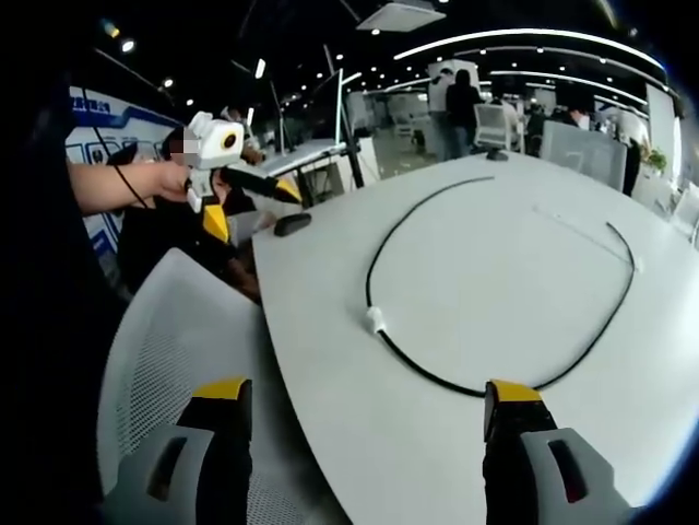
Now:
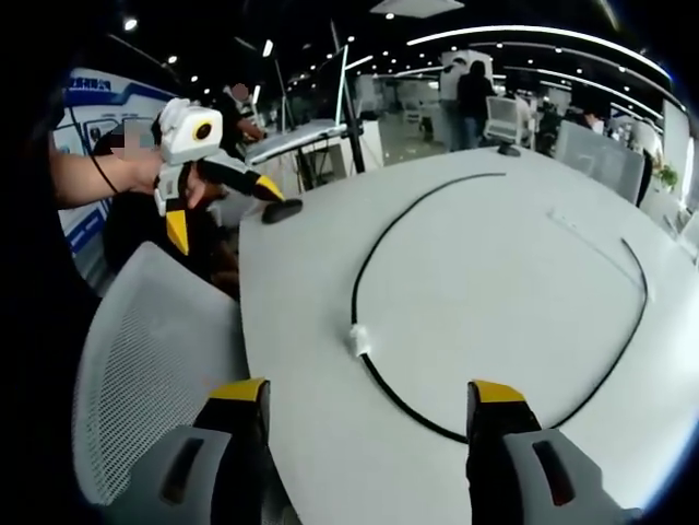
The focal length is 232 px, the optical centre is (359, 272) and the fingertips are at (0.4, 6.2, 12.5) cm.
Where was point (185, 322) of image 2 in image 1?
[213, 321]
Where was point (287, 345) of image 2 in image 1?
[311, 332]
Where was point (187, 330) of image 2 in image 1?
[215, 329]
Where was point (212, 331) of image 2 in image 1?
[238, 333]
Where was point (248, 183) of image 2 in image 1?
[268, 187]
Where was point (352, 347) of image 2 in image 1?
[370, 326]
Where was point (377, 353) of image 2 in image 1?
[393, 331]
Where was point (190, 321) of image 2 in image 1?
[218, 321]
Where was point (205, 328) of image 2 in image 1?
[232, 329]
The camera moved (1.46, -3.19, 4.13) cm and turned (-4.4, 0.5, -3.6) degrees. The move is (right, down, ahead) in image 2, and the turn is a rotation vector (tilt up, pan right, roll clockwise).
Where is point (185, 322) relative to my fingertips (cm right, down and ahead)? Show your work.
Same point in image 1: (213, 321)
Lens distortion: too large to triangulate
Depth ~ 23.4 cm
Right of the camera ~ -22.8 cm
Down from the camera ~ 6.5 cm
From the fingertips = (right, down, depth) - fingertips = (-22.8, 6.5, 23.4) - (0.4, 6.2, 12.5) = (-23.2, 0.3, 10.9) cm
If I closed now, would that point be between the fingertips? no
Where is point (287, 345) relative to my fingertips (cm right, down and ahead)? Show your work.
Same point in image 1: (311, 332)
Lens distortion: small
Without the rotation = (311, 332) rotated by (4.4, -0.5, 3.6) degrees = (307, 310)
Shift in y = 310 - 345 = -35 px
Pixels from centre = 310 - 272 = 38 px
Depth = (focal length * move down - pixels from centre * move ahead) / shift = (232 * (-3.19) - 38 * 4.13) / (-35) = (-740.08 - 156.94) / (-35) = -897.02 / (-35) = 25.6 cm
Right of the camera ~ -8.5 cm
Down from the camera ~ 8.6 cm
From the fingertips = (right, down, depth) - fingertips = (-8.5, 8.6, 25.6) - (0.4, 6.2, 12.5) = (-8.9, 2.4, 13.1) cm
If I closed now, would that point be between the fingertips? no
